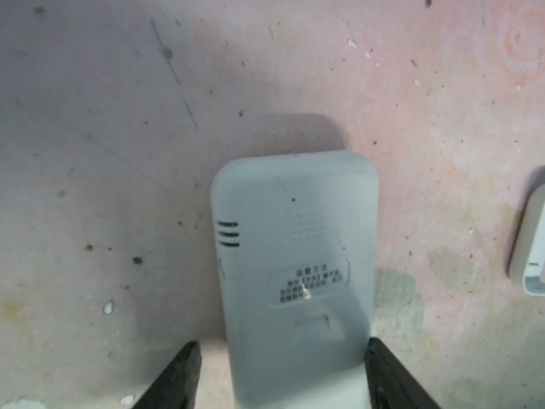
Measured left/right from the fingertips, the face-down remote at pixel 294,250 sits 0.5 cm right.
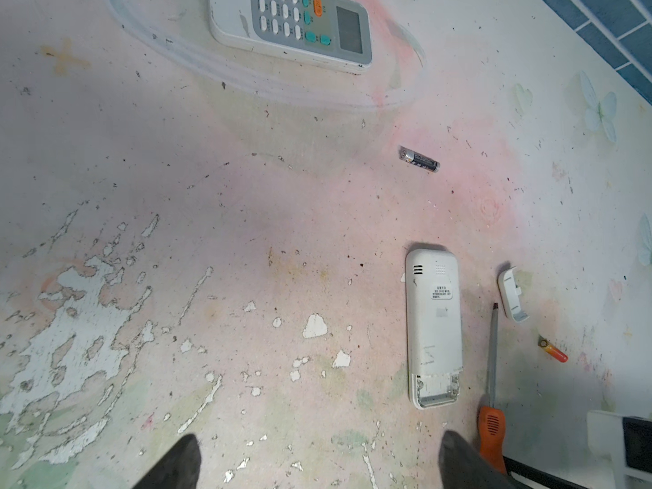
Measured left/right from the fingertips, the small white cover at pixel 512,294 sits 22.4 cm right.
